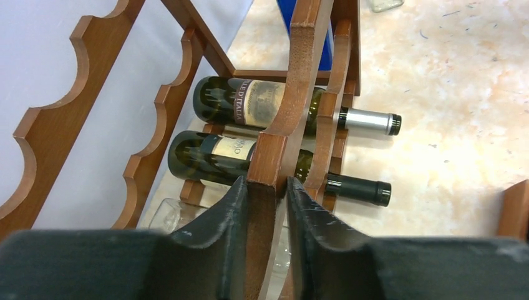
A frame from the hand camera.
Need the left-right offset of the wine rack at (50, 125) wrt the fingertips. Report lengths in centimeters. Roughly 18.1 cm to the left.
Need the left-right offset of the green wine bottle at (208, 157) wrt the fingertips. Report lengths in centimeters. Roughly 8.0 cm to the left.
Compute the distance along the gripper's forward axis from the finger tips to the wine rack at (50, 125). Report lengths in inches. It's 3.0 in.
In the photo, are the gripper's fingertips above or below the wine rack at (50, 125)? The gripper's fingertips appear below the wine rack at (50, 125) in the photo.
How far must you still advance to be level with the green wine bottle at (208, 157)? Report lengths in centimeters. Roughly 14.0 cm ahead of the tips.
